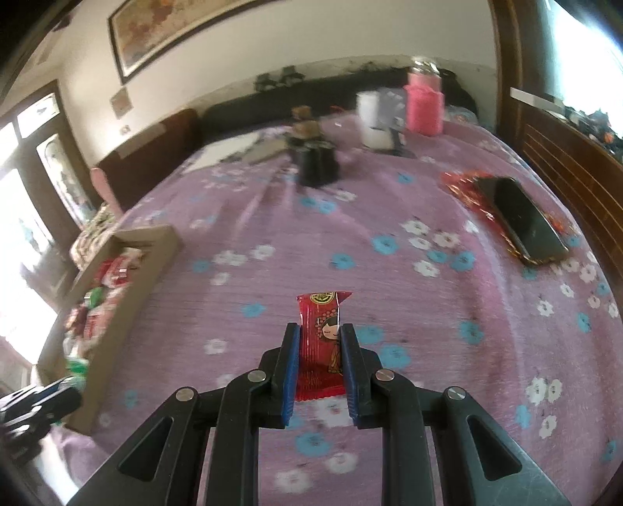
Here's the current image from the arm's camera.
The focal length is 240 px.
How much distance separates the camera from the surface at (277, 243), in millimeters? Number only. 262
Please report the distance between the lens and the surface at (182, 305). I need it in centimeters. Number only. 22.5
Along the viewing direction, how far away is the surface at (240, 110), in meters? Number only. 1.301
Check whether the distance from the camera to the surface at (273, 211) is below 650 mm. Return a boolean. true
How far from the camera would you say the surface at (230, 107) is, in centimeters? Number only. 130.7
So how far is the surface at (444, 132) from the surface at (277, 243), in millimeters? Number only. 452
